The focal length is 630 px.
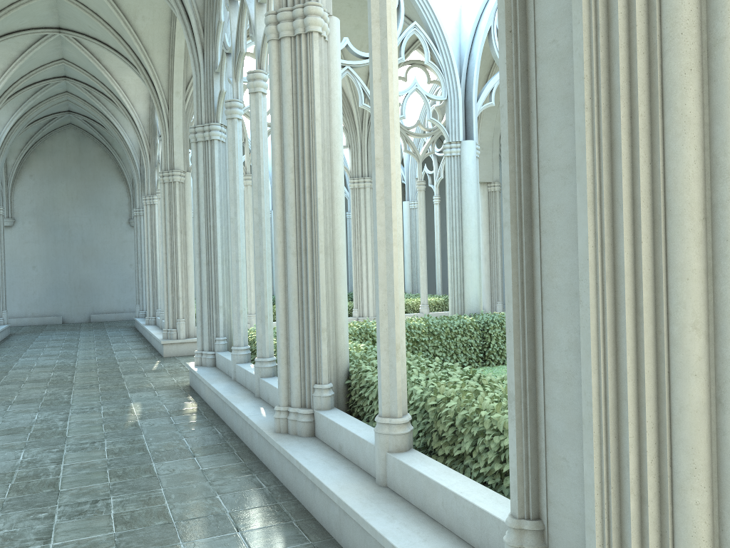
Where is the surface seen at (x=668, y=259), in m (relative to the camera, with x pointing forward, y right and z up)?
(1.99, 0.96, 0.05)

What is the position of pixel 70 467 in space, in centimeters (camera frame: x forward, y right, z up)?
(594, -276, -181)

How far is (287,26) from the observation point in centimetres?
547

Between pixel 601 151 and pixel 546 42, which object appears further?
pixel 546 42

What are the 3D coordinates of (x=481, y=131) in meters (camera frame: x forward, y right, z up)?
(17.03, 3.14, 3.83)

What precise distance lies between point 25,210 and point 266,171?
20.7m

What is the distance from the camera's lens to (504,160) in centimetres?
245

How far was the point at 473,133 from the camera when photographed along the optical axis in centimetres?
1165

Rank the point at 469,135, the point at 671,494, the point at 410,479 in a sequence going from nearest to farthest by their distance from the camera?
the point at 671,494
the point at 410,479
the point at 469,135

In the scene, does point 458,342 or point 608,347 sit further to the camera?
point 458,342

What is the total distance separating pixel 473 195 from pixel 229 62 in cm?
493

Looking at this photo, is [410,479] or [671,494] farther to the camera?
[410,479]

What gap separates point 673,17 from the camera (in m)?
1.96

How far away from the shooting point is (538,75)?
2374 millimetres

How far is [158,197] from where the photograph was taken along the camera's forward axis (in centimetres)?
1679

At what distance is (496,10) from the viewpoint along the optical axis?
1197 cm

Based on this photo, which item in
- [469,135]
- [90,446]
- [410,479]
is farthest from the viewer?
[469,135]

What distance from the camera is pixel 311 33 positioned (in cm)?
542

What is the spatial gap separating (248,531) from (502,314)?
7.95 m

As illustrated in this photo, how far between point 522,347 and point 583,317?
15.4 inches

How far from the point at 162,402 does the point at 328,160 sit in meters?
4.95

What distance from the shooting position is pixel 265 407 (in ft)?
21.8

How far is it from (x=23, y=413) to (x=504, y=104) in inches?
322
